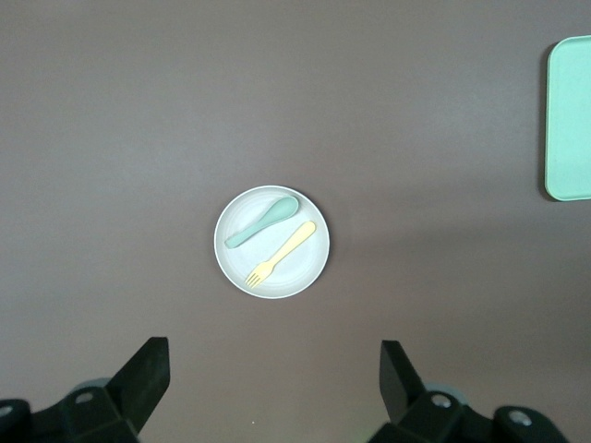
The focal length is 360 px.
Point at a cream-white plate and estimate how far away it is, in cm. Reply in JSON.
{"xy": [297, 275], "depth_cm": 64.1}
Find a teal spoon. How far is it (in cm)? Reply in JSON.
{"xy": [261, 223], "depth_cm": 62.3}
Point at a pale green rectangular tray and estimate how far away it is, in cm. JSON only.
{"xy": [571, 118], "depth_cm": 59.8}
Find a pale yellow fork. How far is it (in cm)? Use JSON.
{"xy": [280, 253], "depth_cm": 63.4}
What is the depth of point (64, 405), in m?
0.101
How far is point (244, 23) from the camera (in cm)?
58.8
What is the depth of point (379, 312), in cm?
65.4
